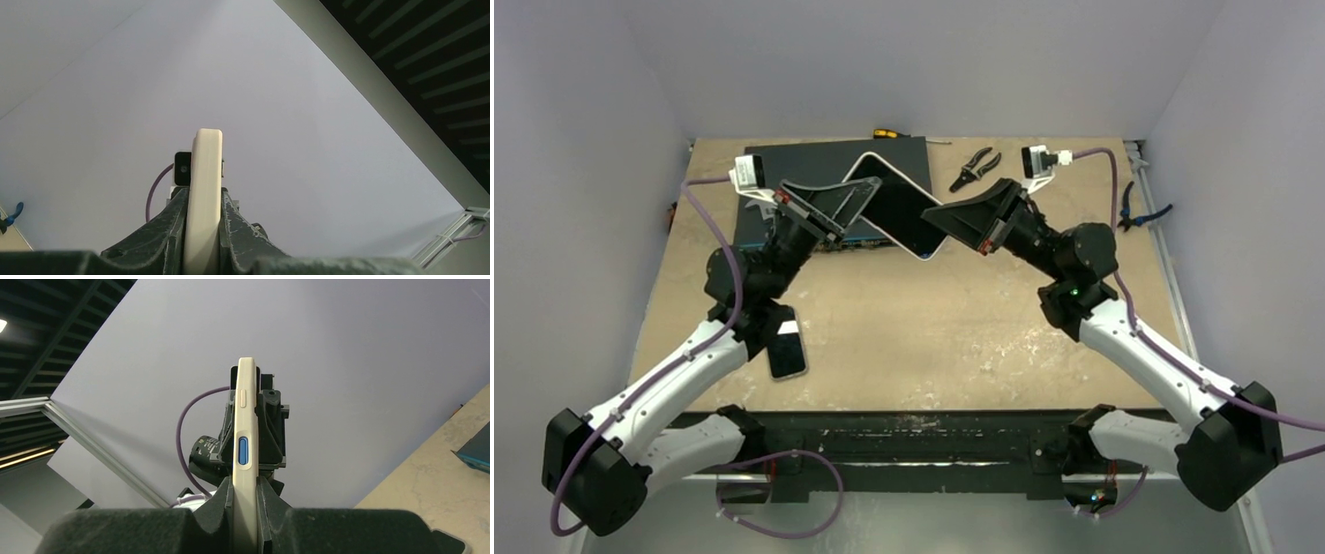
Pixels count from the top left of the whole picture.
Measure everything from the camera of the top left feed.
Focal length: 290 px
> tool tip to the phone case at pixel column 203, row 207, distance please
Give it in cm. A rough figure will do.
Approximately 4cm
